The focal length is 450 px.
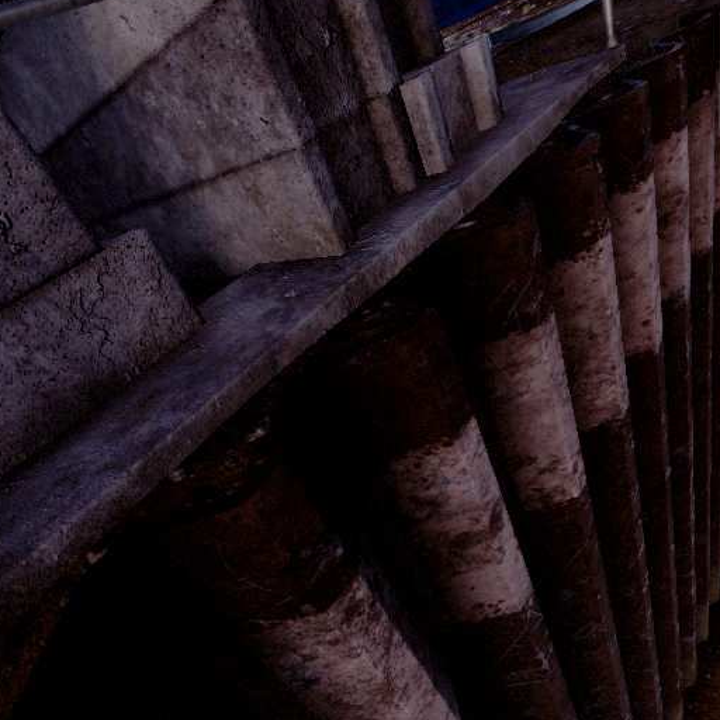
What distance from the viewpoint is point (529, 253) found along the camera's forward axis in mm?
1310

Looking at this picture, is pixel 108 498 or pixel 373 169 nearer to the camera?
pixel 108 498

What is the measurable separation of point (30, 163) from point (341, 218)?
822mm

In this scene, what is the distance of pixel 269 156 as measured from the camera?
1.29m

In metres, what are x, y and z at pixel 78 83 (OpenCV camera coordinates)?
(-1.06, -1.03, 1.56)

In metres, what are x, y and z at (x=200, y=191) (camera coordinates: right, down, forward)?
(-0.59, -0.62, 1.59)

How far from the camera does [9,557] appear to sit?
80 centimetres

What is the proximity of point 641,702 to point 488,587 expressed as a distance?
3.44 meters

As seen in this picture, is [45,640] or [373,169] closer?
[45,640]

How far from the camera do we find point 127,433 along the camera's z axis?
3.31ft

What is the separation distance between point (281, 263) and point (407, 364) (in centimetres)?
74

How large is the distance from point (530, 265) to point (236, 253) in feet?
3.48

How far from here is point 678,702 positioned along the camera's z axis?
4.70 meters

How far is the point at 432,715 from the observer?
1.32 metres

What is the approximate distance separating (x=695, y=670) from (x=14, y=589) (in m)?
6.70

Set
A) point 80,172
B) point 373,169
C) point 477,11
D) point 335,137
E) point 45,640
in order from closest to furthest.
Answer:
point 45,640
point 335,137
point 373,169
point 80,172
point 477,11

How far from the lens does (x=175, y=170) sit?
159 cm

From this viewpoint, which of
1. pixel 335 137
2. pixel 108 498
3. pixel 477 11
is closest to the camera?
pixel 108 498

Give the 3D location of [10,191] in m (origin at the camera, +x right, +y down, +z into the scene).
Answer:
(-0.82, -0.39, 0.98)

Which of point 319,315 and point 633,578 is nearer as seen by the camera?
point 319,315

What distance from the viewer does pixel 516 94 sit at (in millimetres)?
2288

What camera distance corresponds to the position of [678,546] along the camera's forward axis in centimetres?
391

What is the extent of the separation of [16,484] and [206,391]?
501 mm
